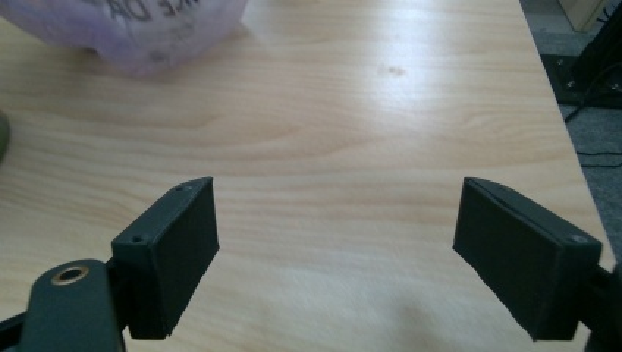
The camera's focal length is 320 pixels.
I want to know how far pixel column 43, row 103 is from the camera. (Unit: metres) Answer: ~0.218 metres.
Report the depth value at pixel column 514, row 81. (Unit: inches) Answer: ~7.9 inches.
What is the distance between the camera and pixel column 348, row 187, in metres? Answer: ~0.160 metres.
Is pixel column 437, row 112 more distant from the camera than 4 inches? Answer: Yes.
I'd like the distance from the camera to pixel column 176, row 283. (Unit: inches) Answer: ~2.9 inches.
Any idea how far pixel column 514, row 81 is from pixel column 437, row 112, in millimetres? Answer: ~60 millimetres.
